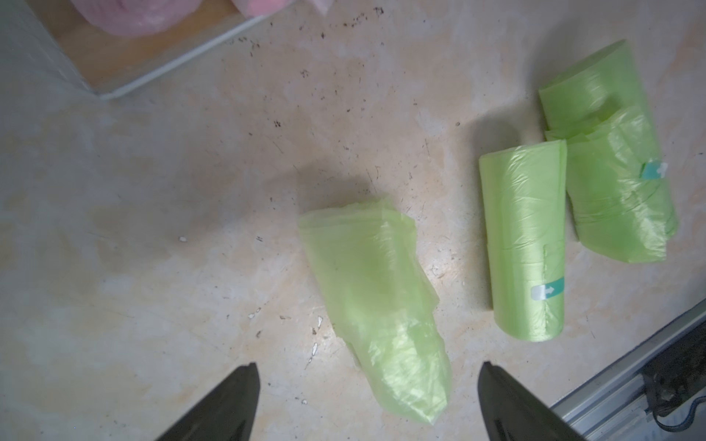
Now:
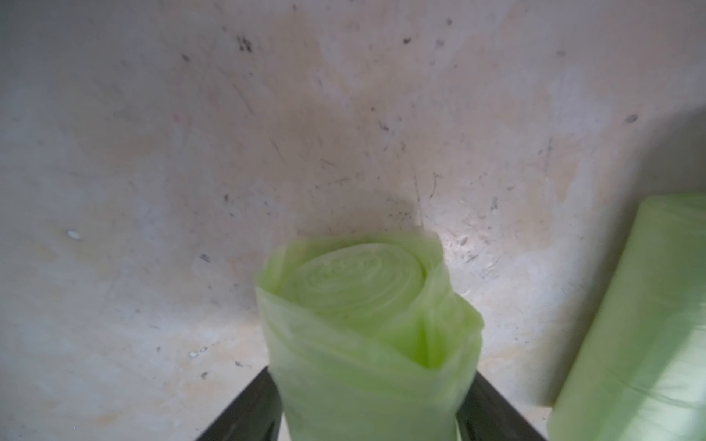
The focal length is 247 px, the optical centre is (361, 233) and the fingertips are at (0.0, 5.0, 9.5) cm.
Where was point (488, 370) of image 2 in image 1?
[444, 286]
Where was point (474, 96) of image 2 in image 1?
[384, 127]
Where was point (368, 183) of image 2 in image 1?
[344, 177]
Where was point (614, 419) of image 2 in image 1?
[508, 273]
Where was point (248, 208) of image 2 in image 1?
[283, 203]
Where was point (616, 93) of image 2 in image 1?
[445, 115]
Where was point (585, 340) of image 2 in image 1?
[487, 244]
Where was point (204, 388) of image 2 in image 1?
[258, 346]
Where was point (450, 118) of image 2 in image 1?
[376, 139]
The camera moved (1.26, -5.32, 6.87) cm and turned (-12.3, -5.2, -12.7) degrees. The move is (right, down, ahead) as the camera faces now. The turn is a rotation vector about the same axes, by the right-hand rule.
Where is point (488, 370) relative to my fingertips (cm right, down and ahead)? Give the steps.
Match in image 1: (444, 286)
Lens distortion: small
Without the rotation = (444, 286) rotated by (12.3, 5.2, 12.7) degrees = (459, 253)
Parallax in y = 253 - 370 = -117 px
Pixels from centre = 253 - 233 = 20 px
Depth = (focal length * move down - pixels from centre * move ahead) / parallax = (247 * (-5.32) - 20 * 6.87) / (-117) = (-1314.04 - 137.4) / (-117) = -1451.44 / (-117) = 12.4 cm
Right of the camera: about 6.3 cm
Down from the camera: about 6.4 cm
Offset = (right, down, depth) - fingertips = (6.3, 6.4, 12.4) - (0.0, 5.0, 9.5) = (6.3, 1.4, 2.9) cm
If I closed now, would that point be between the fingertips? no
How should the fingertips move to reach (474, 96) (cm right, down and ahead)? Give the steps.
Match in image 1: (384, 127)
Lens distortion: small, but non-square pixels can throw off triangulation
Depth by eye: about 7.6 cm
Right of the camera: about 3.5 cm
Down from the camera: about -4.0 cm
Offset = (right, down, depth) - fingertips = (3.5, -4.0, 7.6) - (0.0, 5.0, 9.5) = (3.5, -9.0, -1.9) cm
If I closed now, would that point be between the fingertips? no
